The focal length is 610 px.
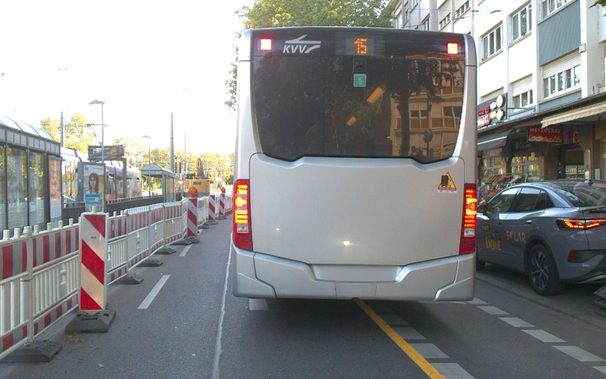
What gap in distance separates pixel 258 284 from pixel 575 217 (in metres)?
4.74

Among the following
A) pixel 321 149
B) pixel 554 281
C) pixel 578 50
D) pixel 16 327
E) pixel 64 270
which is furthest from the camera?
pixel 578 50

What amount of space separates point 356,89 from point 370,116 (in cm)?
30

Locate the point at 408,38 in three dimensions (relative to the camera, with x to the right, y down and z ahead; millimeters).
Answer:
(1057, -1443, 6110)

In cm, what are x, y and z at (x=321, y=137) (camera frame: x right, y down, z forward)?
(18, -49, 608)

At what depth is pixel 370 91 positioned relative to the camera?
19.9ft

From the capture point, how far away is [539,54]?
74.7ft

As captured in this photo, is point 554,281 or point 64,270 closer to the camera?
point 64,270

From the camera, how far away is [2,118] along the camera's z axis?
42.1ft

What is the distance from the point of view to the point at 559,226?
28.0ft

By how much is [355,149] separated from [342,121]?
11.8 inches

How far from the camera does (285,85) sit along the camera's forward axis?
19.8 feet

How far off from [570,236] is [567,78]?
14554 mm

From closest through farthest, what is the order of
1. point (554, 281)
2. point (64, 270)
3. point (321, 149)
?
point (321, 149)
point (64, 270)
point (554, 281)

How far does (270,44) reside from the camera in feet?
20.3

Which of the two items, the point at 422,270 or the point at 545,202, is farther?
the point at 545,202

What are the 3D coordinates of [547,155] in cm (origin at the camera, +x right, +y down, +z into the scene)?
(906, -118, 2269)

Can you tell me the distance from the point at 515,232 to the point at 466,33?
452cm

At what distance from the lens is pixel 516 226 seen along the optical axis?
978 centimetres

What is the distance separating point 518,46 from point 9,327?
24308 mm

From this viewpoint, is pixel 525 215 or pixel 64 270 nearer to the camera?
pixel 64 270

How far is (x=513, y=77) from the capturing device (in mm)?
25919

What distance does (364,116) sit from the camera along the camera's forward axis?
6.11 metres
